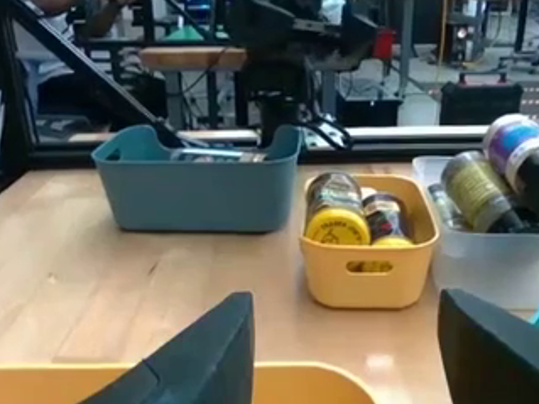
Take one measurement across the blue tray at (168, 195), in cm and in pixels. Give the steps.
True span ≈ 19.0 cm
Opposite edges: (101, 178), (294, 180)
Span in the image = √((294 - 101)² + (180 - 178)²) = 193 px
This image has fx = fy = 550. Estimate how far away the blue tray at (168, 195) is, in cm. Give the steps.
Depth = focal length × true span / span in the image = 550 × 19.0 / 193 = 54.1 cm
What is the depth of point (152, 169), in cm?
53.1
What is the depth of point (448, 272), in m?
0.43
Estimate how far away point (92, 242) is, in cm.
54.4
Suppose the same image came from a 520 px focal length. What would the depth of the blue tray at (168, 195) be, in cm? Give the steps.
Depth = focal length × true span / span in the image = 520 × 19.0 / 193 = 51.2 cm
